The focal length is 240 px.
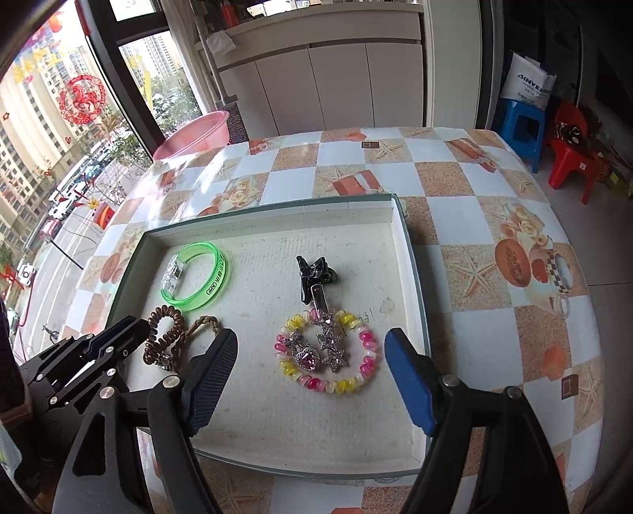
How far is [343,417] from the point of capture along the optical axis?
0.14 meters

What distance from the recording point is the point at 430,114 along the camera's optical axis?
971mm

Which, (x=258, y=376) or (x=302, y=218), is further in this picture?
(x=302, y=218)

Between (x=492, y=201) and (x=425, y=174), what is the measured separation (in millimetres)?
87

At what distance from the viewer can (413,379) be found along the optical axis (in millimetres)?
79

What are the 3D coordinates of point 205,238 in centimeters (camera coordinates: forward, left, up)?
(25.4, 11.7, 3.6)

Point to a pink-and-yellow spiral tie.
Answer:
(368, 356)

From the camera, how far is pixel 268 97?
3.620ft

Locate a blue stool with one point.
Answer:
(522, 123)

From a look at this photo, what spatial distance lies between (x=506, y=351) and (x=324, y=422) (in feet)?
0.49

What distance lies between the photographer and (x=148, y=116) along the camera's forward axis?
77.6 centimetres

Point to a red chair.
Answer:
(574, 158)

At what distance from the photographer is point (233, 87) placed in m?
1.03

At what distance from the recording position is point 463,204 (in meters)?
0.22

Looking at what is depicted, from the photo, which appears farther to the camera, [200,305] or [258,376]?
[200,305]

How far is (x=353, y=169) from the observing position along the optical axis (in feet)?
0.92

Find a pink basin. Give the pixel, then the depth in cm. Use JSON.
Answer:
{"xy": [194, 135], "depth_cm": 96.7}

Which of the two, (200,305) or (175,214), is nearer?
(200,305)

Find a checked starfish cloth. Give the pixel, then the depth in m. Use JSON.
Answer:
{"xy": [467, 198], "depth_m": 0.219}

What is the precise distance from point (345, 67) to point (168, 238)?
123.0 centimetres

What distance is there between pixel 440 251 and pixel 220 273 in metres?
0.20

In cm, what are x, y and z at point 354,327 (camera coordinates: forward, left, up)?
(17.2, -3.2, -4.2)
